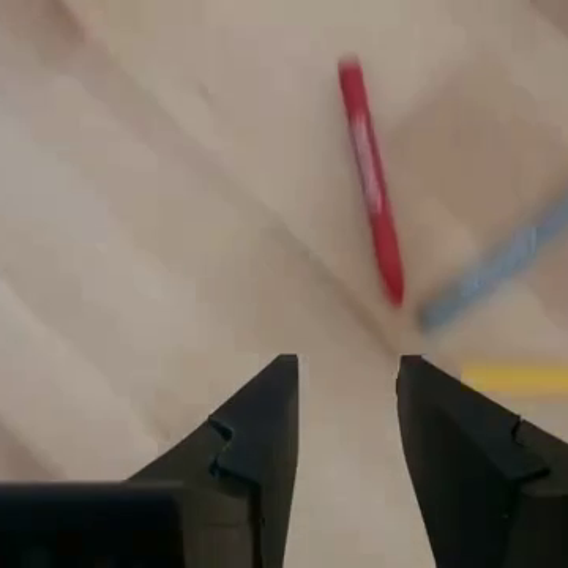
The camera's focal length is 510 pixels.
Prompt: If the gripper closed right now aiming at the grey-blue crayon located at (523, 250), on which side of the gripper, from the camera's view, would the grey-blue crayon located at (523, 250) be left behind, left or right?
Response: right

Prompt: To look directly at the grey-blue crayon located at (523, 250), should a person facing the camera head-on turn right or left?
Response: left

